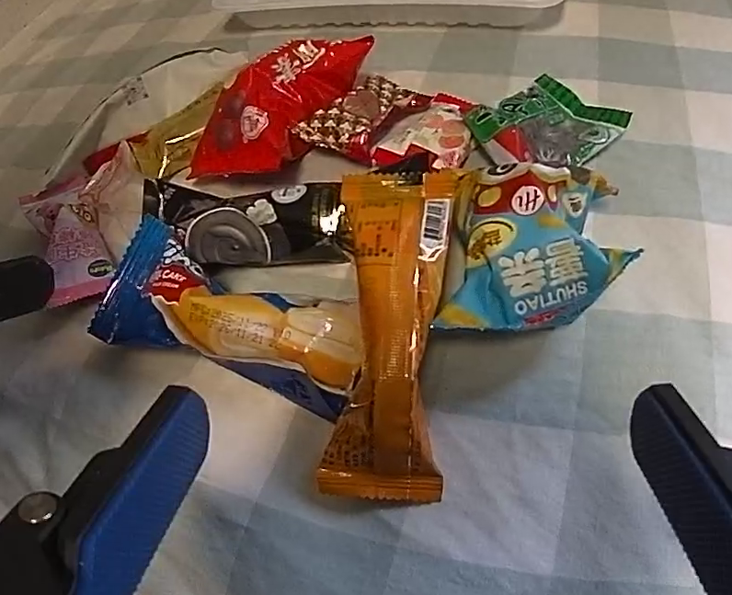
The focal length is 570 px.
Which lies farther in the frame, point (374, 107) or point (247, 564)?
point (374, 107)

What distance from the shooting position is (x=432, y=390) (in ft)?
0.700

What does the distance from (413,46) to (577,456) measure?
0.941ft

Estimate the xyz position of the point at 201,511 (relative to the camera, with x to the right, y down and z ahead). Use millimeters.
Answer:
(-64, 83, 201)

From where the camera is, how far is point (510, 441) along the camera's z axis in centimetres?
19.4

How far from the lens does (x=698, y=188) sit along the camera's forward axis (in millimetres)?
236

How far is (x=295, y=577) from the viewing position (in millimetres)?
181

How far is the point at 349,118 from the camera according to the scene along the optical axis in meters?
0.293

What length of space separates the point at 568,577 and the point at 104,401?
20.7cm

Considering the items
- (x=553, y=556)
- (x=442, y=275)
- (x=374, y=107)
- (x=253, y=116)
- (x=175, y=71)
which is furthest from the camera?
(x=175, y=71)

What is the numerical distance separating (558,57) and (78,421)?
341 millimetres

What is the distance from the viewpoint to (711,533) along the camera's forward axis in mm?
76

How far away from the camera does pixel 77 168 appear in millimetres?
348

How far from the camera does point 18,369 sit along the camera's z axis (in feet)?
0.863

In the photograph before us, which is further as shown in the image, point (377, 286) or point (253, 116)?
point (253, 116)

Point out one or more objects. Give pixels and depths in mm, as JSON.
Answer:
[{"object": "orange packet", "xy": [388, 333], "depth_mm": 187}]

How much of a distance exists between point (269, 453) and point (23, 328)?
17.6cm

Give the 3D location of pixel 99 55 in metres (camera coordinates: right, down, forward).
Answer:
(-0.265, -0.225, 0.470)
